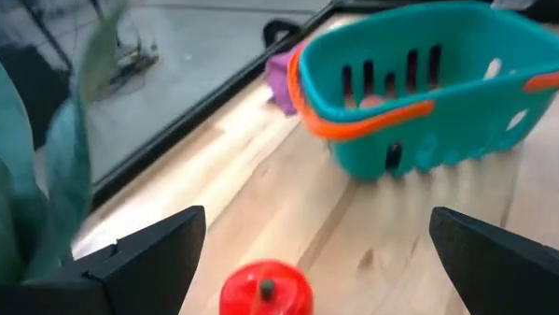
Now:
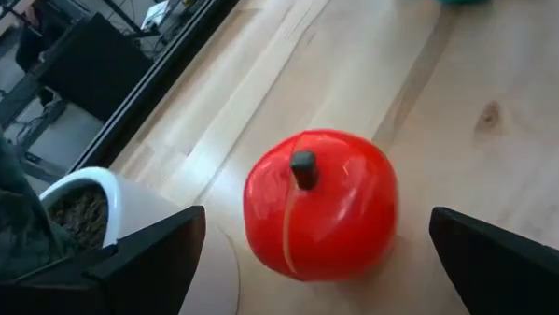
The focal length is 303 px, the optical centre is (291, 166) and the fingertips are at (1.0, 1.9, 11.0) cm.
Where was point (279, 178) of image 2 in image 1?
[247, 290]
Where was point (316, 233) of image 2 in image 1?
out of view
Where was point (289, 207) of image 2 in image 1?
[253, 309]
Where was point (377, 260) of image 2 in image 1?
out of view
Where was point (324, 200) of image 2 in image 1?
[274, 308]
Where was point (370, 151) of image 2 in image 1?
[303, 280]
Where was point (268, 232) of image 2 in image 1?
out of view
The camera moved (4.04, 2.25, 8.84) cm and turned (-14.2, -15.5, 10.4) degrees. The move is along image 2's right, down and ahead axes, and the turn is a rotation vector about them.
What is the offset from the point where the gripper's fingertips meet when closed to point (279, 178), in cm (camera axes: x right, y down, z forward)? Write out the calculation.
Match in image 1: (247, 290)
Lens distortion: small
With the camera's turn undone = (247, 290) rotated by (14.2, 15.5, -10.4) degrees = (345, 208)
Parallax in x = 345 - 279 = 66 px
Pixels from centre = 345 - 291 = 54 px
Depth = (focal length * move right - pixels from centre * move ahead) / parallax = (303 * 4.04 - 54 * 8.84) / 66 = (1224.12 - 477.36) / 66 = 746.76 / 66 = 11.3 cm
Right of the camera = (x - centre x) * depth / focal length = (279 - 291) * 11.3 / 303 = -0.4 cm
Down from the camera = (y - centre y) * depth / focal length = (178 - 166) * 11.3 / 303 = 0.4 cm
From the fingertips = (right, down, depth) - fingertips = (-0.4, 0.4, 11.3) - (1.0, 1.9, 11.0) = (-1.4, -1.5, 0.3) cm
Would the fingertips close on that exact spot? maybe
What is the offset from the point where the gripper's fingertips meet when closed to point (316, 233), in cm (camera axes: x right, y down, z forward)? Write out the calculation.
Match in image 1: out of view, so can't triangulate
Depth: about 9.6 cm
Right of the camera = (x - centre x) * depth / focal length = (316 - 291) * 9.6 / 303 = 0.8 cm
Down from the camera = (y - centre y) * depth / focal length = (233 - 166) * 9.6 / 303 = 2.1 cm
From the fingertips = (right, down, depth) - fingertips = (0.8, 2.1, 9.6) - (1.0, 1.9, 11.0) = (-0.2, 0.2, -1.4) cm
Would the fingertips close on that exact spot? yes
